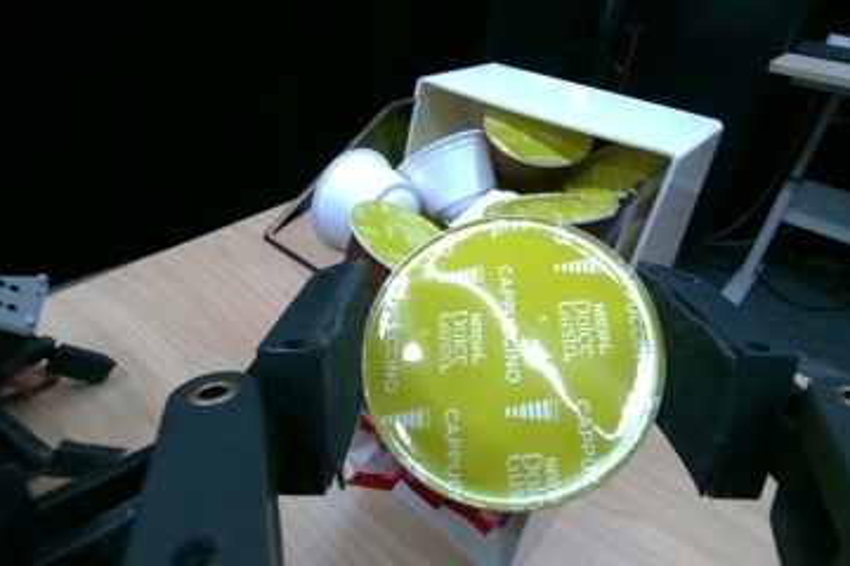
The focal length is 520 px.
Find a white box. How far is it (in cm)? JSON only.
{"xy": [671, 133], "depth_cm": 21.6}
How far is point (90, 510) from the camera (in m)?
0.065
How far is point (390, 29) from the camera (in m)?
1.455
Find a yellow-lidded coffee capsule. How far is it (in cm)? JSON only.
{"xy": [515, 369], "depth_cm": 7.6}
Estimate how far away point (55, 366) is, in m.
0.365
